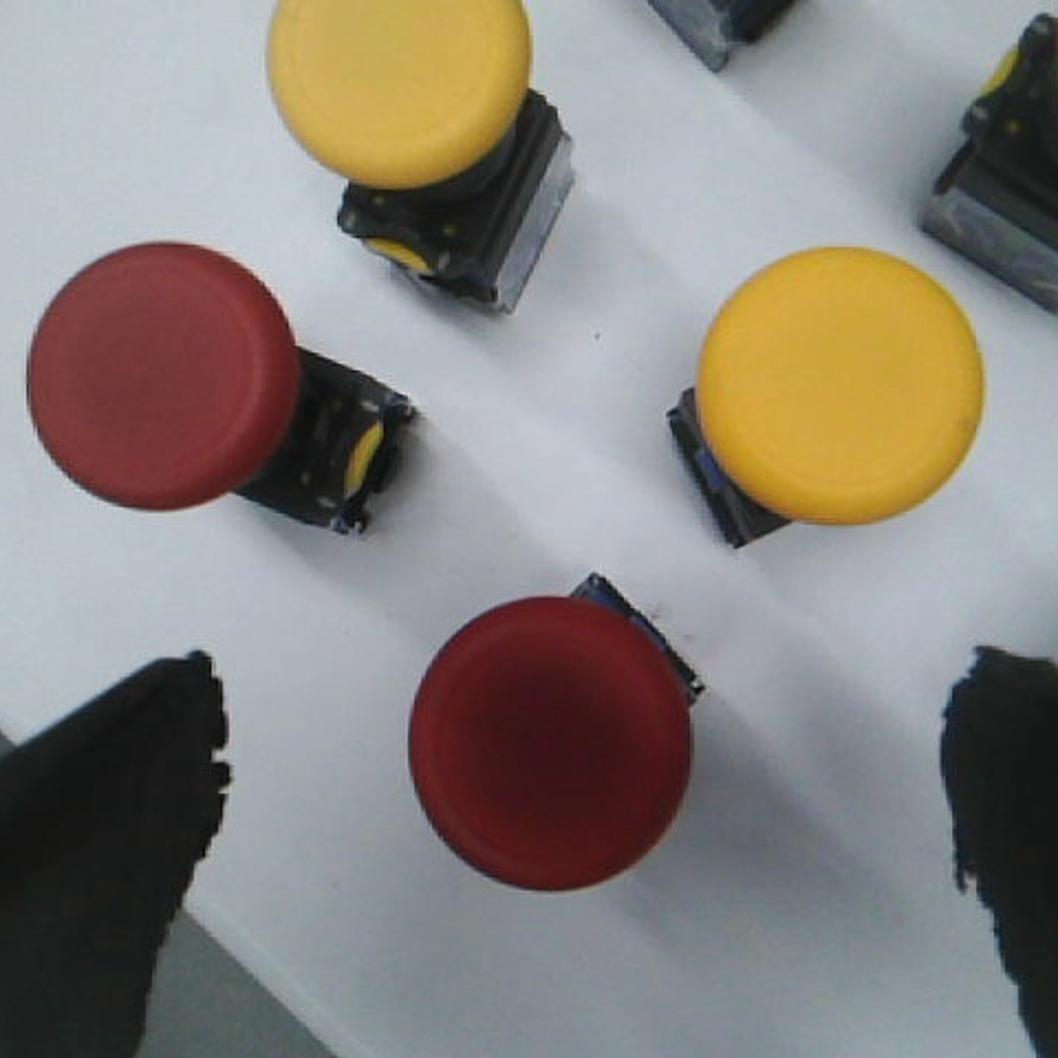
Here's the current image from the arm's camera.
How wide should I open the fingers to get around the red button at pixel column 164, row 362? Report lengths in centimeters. 3.7 centimeters
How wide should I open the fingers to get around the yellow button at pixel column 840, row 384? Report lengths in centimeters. 3.8 centimeters
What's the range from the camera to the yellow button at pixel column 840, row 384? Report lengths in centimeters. 14.5 centimeters
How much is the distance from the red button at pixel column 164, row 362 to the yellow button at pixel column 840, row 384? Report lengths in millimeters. 93 millimeters
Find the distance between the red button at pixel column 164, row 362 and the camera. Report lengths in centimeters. 15.1 centimeters
